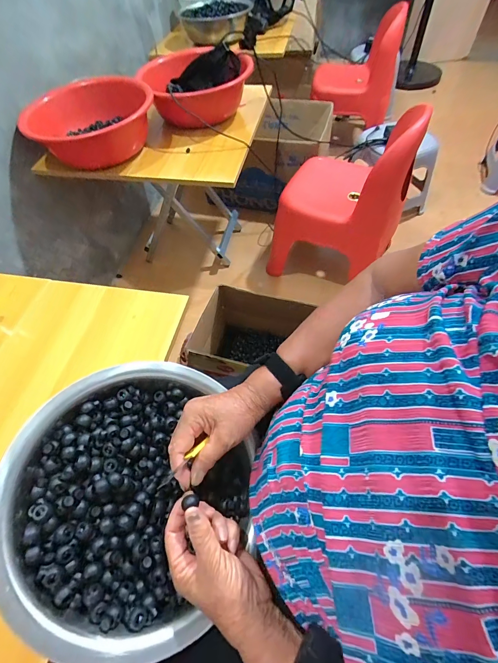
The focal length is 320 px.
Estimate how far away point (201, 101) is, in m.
0.918
